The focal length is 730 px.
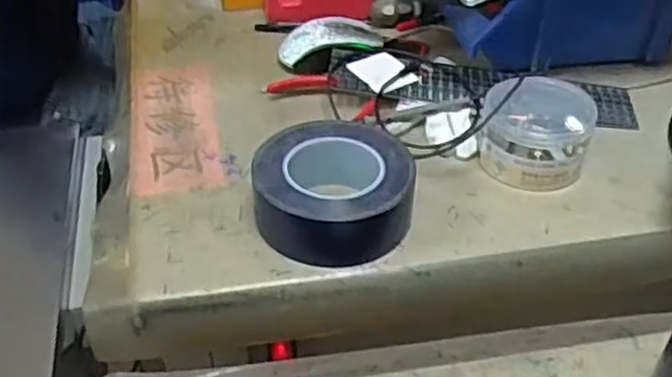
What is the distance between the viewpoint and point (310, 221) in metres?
0.571

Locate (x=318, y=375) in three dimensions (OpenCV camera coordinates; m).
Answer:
(-0.012, 0.131, 0.513)

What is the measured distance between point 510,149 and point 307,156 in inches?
7.23

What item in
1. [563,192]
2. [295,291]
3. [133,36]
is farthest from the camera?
[133,36]

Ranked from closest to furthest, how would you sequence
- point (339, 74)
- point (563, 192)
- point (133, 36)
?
point (563, 192) < point (339, 74) < point (133, 36)

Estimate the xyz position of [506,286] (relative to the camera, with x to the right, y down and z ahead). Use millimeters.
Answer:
(139, 80, 597)

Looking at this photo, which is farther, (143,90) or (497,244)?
(143,90)

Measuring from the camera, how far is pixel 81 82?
120.0 cm

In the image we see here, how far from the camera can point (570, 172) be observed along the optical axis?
650 mm

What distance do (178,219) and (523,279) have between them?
0.954 ft

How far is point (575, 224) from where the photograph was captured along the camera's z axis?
0.621m

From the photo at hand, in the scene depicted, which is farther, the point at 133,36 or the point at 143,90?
the point at 133,36

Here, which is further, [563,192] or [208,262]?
[563,192]

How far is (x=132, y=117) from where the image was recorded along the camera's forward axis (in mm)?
729

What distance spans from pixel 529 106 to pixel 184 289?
360 millimetres

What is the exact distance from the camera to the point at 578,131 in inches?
25.61

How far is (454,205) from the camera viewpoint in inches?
25.18

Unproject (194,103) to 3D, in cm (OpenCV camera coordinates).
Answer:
(-14.5, -8.7, 75.2)

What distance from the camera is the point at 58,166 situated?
0.855m

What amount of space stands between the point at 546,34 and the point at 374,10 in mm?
208

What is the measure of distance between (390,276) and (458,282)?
0.057 m

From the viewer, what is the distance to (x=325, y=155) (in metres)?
0.614

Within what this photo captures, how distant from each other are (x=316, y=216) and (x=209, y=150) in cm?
17.4
